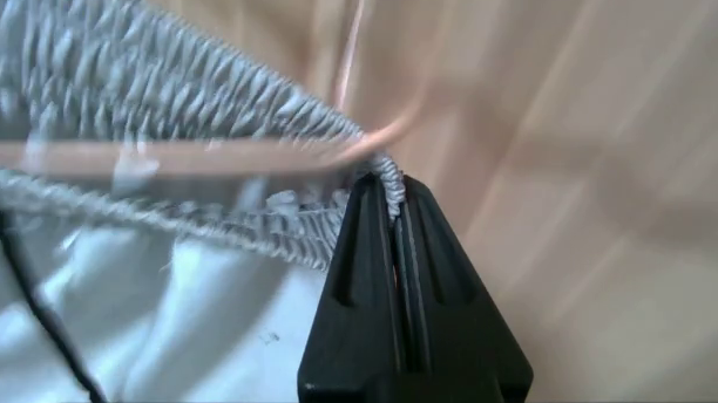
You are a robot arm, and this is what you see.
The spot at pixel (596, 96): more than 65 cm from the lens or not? No
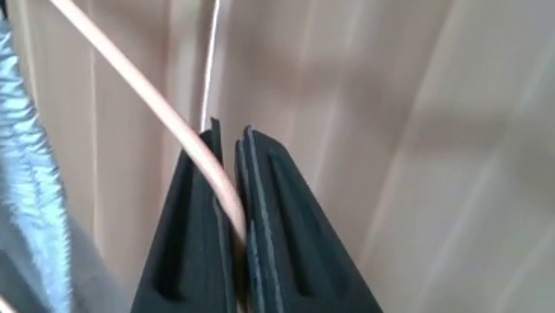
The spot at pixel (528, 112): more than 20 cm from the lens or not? Yes
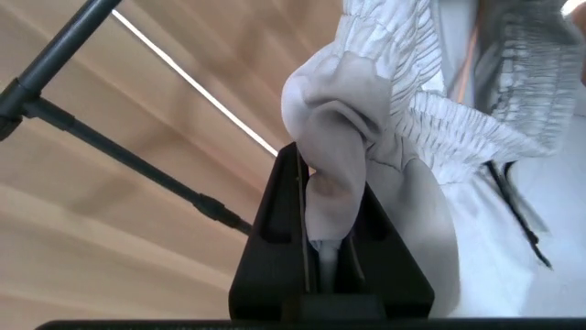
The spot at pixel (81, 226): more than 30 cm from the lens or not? Yes
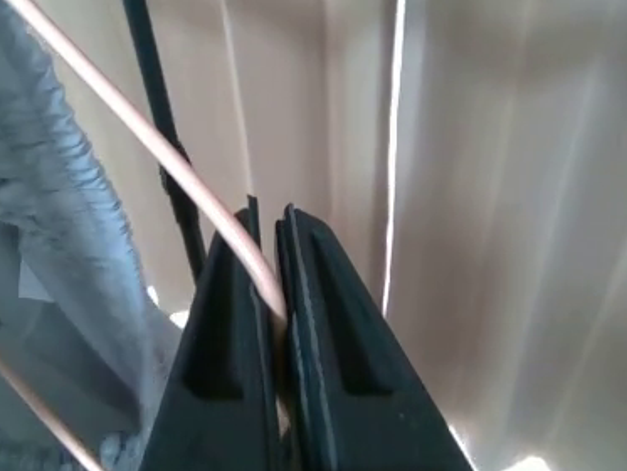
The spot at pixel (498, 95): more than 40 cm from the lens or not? Yes
